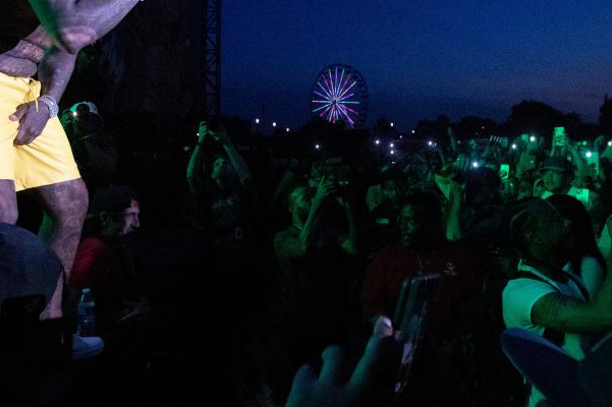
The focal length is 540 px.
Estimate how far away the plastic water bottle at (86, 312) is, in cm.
318.9
